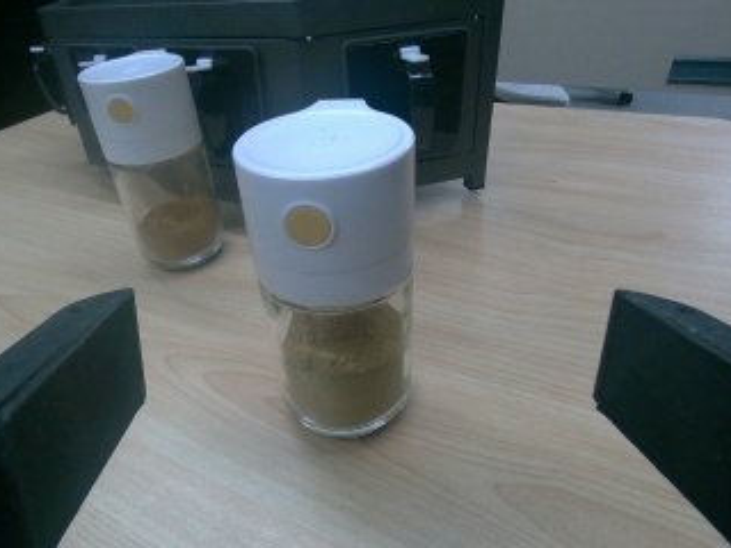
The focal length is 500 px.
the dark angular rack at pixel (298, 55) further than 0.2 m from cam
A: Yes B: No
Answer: A
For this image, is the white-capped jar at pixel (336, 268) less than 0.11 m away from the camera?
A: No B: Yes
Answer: A
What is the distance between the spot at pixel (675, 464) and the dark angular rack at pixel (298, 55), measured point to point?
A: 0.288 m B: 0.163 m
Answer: A
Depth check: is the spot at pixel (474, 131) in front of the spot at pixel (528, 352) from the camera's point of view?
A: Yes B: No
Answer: B
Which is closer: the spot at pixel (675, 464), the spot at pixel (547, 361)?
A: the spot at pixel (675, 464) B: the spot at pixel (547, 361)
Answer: A
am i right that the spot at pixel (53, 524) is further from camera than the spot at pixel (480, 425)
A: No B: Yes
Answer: A
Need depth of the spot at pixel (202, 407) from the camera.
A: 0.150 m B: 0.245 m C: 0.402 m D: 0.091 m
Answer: B
